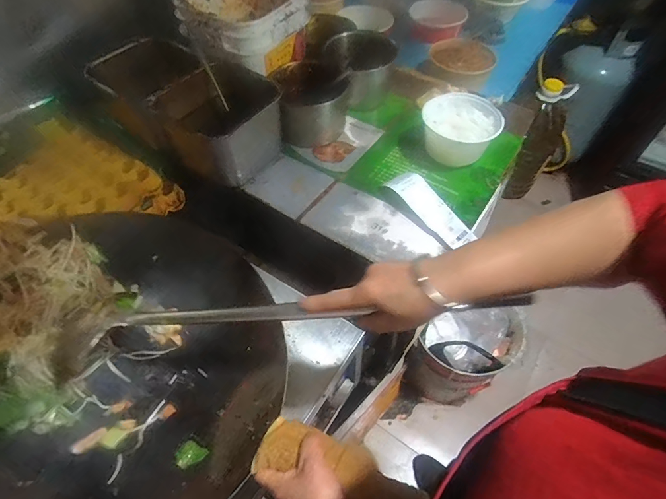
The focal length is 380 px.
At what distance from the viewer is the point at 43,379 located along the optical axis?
1.458 ft

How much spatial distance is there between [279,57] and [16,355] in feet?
2.065

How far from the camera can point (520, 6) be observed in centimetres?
121.7

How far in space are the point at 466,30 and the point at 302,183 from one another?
0.878 metres

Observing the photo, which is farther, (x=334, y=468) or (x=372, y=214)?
(x=372, y=214)

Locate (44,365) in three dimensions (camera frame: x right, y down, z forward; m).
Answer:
(-0.337, 0.136, 0.449)

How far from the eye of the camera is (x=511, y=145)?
746 mm

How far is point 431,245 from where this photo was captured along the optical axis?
24.27 inches

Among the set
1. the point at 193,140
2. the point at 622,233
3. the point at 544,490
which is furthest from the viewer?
the point at 193,140

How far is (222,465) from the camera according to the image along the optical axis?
1.424ft

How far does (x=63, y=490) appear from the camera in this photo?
0.411m

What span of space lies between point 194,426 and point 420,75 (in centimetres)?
86.5

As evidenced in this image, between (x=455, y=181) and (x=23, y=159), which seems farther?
(x=23, y=159)

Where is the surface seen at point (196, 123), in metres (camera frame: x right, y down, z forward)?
(-0.262, -0.242, 0.739)

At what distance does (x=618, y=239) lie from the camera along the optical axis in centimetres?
30.2

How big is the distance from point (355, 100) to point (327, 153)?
0.470 ft

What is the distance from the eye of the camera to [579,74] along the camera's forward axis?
187.0 cm

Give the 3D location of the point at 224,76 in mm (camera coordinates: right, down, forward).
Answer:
(-195, -312, 692)

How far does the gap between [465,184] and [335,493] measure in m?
0.535

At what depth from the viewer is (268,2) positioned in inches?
31.95

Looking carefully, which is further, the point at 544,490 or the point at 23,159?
the point at 23,159

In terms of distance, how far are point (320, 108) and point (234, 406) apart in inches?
20.18

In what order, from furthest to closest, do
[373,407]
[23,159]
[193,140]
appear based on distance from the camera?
[373,407] > [23,159] > [193,140]
